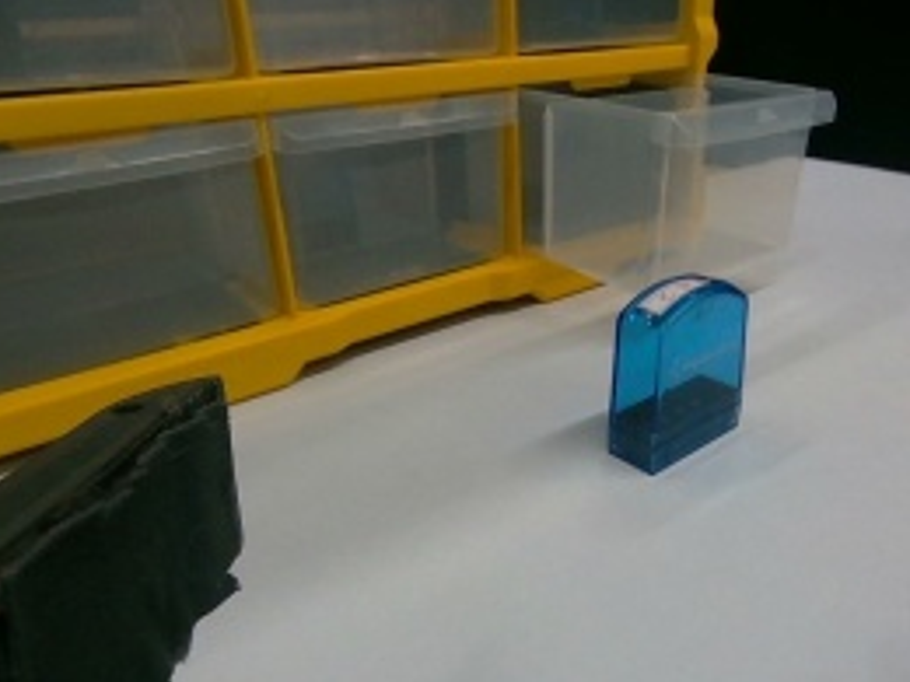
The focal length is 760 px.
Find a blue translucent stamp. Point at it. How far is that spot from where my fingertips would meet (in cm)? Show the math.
Where the fingertips would meet: pixel (604, 432), depth ≈ 11.4 cm
Blue translucent stamp: pixel (680, 327), depth ≈ 24.4 cm
Forward = object depth − fingertip depth = 24.4 − 11.4 = 13.0 cm
Right of the fingertips ≈ 3.6 cm
Down from the fingertips ≈ -2.5 cm
Distance = √(forward² + right² + down²) = √(13.0² + 3.6² + (-2.5)²) = 13.7 cm
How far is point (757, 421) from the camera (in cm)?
29.2
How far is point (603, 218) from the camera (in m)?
0.343
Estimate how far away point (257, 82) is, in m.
0.280
